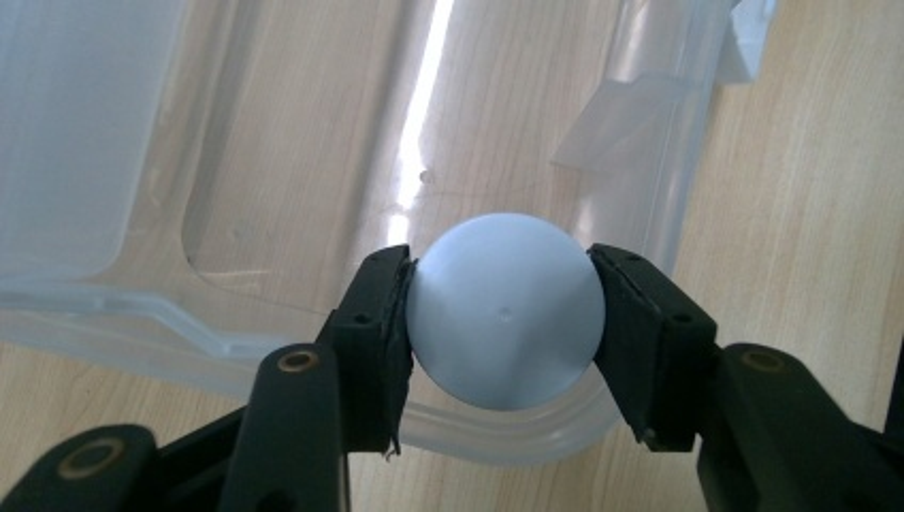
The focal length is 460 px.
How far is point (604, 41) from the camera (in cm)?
20.9
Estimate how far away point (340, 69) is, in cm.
21.4
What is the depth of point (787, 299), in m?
0.20
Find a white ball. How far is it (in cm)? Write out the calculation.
Position in the image: (506, 304)
Endpoints: (505, 214), (505, 408)
Span in the image = 408 − 214 = 194 px
Physical span ≈ 3.7 cm
Distance = focal length × physical span ÷ span in the image = 460 × 3.7 ÷ 194 = 8.8 cm
